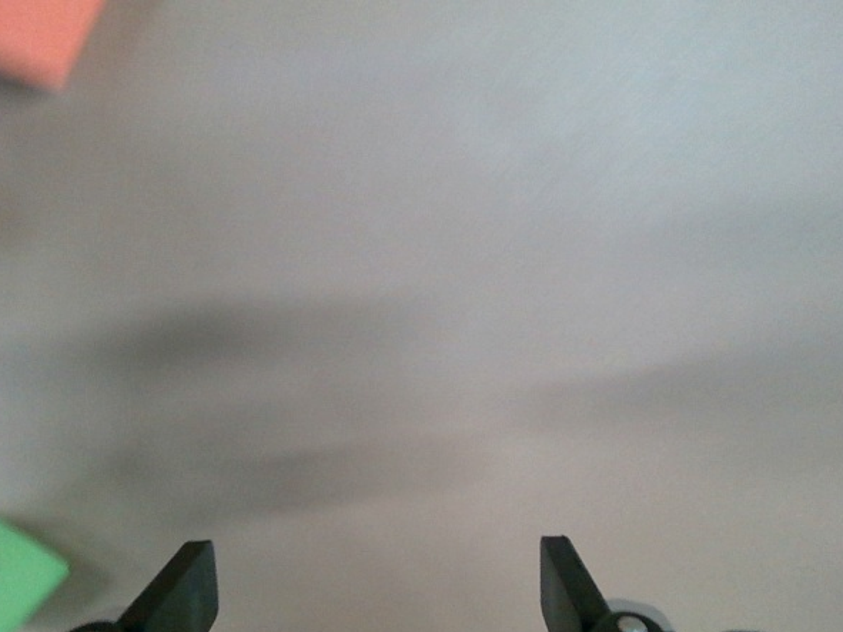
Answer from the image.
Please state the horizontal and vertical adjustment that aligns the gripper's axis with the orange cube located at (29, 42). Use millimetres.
165 millimetres to the left, then 186 millimetres up
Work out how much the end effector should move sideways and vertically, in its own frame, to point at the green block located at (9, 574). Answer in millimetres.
223 millimetres to the left, then 89 millimetres down
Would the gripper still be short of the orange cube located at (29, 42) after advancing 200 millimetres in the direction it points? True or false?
false
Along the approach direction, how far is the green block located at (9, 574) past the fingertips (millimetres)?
approximately 144 millimetres
